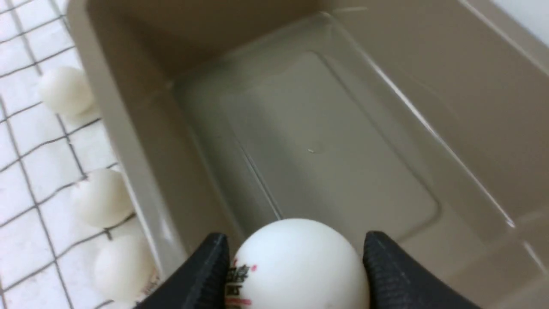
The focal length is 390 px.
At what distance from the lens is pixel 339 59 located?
32.5cm

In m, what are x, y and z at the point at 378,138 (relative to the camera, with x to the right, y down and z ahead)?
(0.071, -0.017, 0.287)

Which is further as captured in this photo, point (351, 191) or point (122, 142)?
point (351, 191)

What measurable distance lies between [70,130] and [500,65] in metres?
0.310

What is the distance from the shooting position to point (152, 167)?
7.70 inches

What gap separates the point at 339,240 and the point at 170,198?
0.112 m

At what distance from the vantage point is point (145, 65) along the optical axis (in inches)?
11.87

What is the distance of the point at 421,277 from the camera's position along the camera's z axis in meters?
0.088

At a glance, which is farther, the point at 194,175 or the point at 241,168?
the point at 241,168

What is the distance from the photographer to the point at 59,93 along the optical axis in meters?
0.307

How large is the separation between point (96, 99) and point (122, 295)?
0.116 metres

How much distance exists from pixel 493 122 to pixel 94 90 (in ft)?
0.769

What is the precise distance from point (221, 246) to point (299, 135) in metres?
0.194

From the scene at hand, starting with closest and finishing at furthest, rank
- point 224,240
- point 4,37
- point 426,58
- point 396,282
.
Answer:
point 396,282, point 224,240, point 426,58, point 4,37

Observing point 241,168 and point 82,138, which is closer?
point 241,168

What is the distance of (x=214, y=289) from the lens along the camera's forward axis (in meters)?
0.098

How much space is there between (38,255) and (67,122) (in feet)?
0.358

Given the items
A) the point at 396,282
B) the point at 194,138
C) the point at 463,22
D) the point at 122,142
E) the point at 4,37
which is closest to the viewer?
the point at 396,282

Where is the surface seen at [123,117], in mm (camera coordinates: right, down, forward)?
(-84, -23, 206)

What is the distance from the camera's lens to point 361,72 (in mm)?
317

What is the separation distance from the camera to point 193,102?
31.6cm

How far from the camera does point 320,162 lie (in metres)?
0.282

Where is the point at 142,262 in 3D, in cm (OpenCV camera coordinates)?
(-8.4, 6.0, 23.3)
